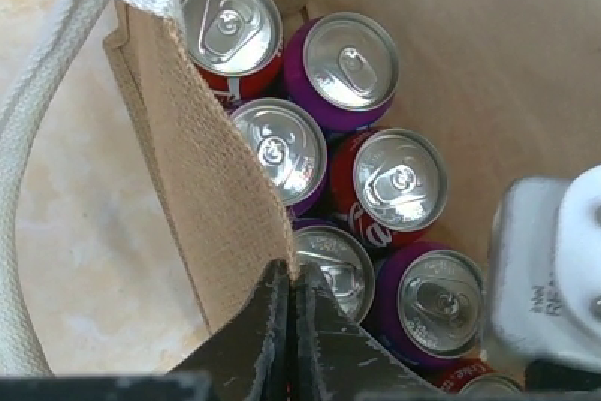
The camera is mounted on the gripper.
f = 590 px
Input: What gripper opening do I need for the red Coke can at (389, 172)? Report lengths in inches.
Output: 2.4 in
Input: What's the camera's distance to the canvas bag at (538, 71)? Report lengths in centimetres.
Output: 24.7 cm
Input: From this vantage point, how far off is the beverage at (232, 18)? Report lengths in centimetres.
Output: 28.5 cm
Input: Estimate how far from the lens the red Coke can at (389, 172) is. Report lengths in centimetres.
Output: 29.2 cm
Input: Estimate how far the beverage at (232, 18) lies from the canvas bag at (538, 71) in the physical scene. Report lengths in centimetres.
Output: 14.3 cm
